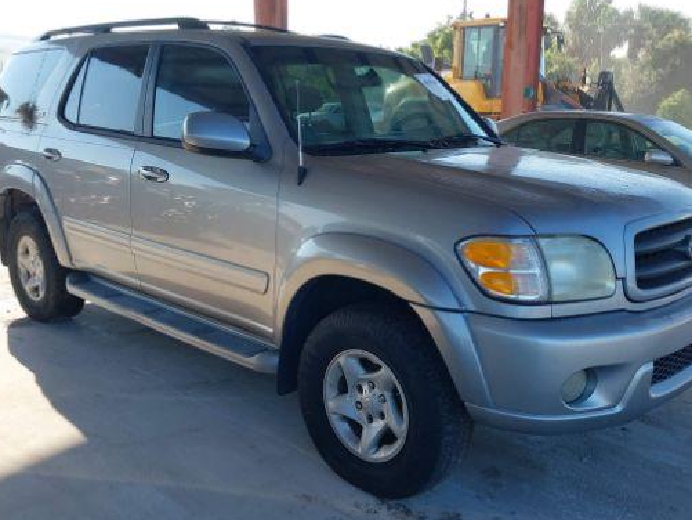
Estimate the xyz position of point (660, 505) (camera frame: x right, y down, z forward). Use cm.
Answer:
(128, 100, 291)

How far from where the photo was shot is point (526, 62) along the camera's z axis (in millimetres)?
9832

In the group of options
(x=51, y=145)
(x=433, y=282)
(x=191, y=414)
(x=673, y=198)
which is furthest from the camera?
(x=51, y=145)

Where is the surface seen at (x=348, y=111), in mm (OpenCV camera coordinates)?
(14, -722, 3538)

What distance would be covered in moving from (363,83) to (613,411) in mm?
2067

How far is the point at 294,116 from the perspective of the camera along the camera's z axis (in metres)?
3.31

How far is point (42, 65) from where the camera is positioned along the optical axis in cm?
486

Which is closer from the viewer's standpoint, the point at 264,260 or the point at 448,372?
the point at 448,372

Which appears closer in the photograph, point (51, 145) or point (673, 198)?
point (673, 198)

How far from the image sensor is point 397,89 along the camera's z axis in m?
3.90

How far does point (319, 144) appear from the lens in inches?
129

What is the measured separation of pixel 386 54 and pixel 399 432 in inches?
90.4

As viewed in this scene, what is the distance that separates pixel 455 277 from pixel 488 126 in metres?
1.98

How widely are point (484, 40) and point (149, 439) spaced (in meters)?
14.3

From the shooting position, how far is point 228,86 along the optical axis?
11.5 ft

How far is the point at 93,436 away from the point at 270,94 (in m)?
1.80

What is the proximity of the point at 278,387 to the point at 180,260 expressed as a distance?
2.87 ft

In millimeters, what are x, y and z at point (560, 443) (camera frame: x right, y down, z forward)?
(1035, 885, 3467)

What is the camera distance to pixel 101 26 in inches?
180

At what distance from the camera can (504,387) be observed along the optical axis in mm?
2461

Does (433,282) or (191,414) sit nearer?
(433,282)

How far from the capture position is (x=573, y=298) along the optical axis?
253 cm

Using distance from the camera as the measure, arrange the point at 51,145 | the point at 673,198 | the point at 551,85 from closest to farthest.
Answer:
1. the point at 673,198
2. the point at 51,145
3. the point at 551,85
